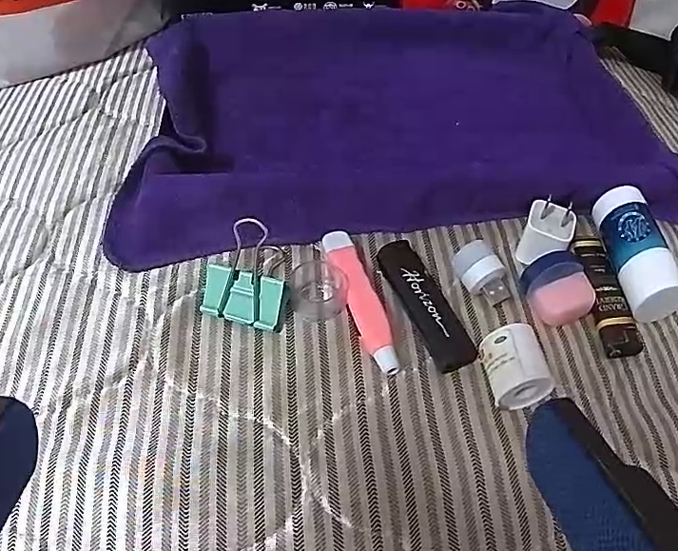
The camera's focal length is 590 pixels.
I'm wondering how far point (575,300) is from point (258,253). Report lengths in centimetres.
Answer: My estimate is 17.6 cm.
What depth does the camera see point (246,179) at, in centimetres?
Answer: 30.7 cm, roughly.
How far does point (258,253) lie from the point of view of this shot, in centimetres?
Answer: 32.5 cm, roughly.
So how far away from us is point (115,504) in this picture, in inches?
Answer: That's 9.0 in.
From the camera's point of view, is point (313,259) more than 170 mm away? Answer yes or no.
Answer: yes
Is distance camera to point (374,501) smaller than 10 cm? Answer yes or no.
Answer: no
